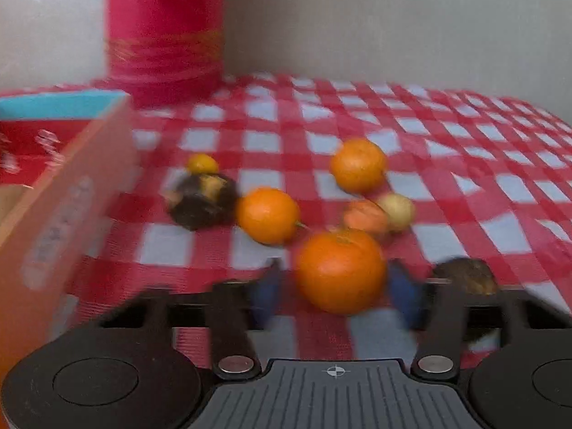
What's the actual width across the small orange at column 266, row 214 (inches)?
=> 1.3
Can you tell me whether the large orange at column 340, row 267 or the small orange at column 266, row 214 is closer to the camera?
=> large orange
